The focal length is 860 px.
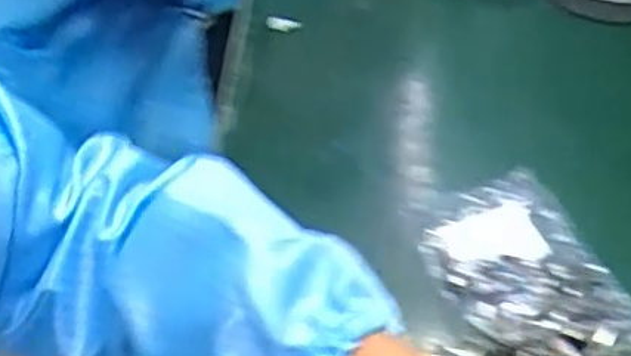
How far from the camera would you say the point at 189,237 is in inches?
13.02

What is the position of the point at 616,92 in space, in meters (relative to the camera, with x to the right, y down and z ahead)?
(0.232, -0.067, 0.635)

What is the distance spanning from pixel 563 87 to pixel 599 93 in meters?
0.03

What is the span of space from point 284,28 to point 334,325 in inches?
16.85

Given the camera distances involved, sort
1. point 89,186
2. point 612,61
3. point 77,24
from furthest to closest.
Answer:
1. point 77,24
2. point 612,61
3. point 89,186

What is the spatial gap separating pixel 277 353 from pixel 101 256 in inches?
3.65

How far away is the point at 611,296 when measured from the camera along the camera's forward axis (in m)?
0.42

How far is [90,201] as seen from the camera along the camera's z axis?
36.4 cm

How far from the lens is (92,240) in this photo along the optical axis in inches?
14.03

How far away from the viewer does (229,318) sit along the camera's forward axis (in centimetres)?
31.1

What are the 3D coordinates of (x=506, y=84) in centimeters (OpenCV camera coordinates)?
(15.5, -7.6, 68.5)

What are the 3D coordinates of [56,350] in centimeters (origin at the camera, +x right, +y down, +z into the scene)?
(-10.5, 7.2, 37.5)

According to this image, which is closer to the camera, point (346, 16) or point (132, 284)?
point (132, 284)

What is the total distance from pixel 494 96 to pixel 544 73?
45 mm

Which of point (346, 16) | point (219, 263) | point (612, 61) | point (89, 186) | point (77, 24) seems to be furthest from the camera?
point (77, 24)

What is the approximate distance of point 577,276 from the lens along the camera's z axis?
44.2cm

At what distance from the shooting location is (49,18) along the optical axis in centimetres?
90.3

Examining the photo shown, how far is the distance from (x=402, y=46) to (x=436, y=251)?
0.948 feet

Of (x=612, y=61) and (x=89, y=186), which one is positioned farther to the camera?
(x=612, y=61)

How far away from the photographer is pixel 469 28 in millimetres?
722

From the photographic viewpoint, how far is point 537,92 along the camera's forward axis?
2.184 ft

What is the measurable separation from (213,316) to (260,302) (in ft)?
0.07

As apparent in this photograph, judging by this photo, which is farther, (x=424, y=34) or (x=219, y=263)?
(x=424, y=34)
